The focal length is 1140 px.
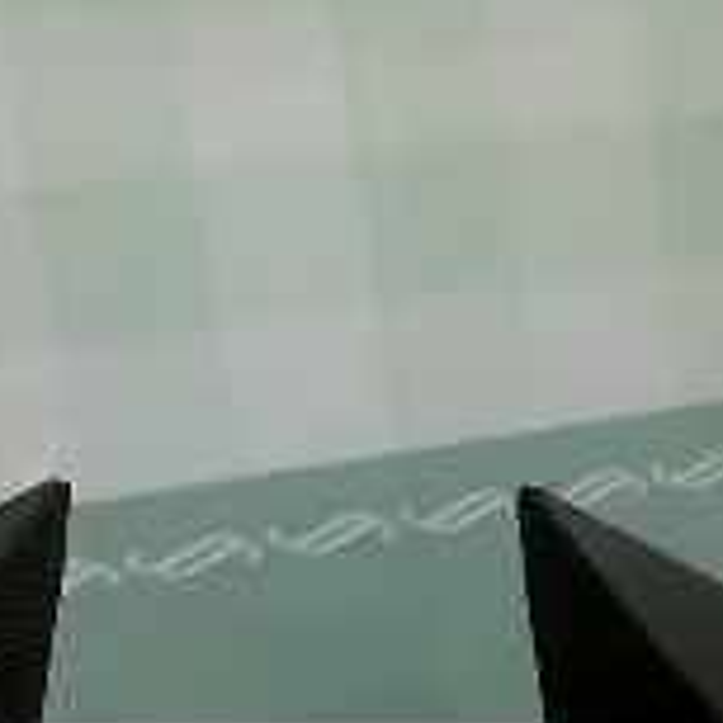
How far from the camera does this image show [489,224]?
28.5 centimetres

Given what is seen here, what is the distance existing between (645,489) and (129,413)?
137mm

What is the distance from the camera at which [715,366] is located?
0.30m

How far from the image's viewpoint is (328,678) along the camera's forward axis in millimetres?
289

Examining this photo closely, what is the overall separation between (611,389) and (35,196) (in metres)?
0.15

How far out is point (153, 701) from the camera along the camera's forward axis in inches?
10.97

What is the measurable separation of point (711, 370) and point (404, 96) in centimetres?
11.0

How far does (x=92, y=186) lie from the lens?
0.853 ft

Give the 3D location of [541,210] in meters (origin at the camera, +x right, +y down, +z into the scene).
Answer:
(0.045, -0.038, 0.288)

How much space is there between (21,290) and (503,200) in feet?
0.39

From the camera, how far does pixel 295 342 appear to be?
0.905 feet

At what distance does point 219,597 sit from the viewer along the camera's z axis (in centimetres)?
27.9

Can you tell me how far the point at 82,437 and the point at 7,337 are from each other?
29mm

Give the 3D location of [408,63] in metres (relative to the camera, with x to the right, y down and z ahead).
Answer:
(0.011, -0.072, 0.276)

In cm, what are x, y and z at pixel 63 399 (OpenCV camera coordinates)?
(-7.0, 0.9, 26.4)

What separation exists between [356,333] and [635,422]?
0.261 feet

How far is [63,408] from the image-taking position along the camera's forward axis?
0.26 metres

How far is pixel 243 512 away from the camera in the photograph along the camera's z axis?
0.28 metres
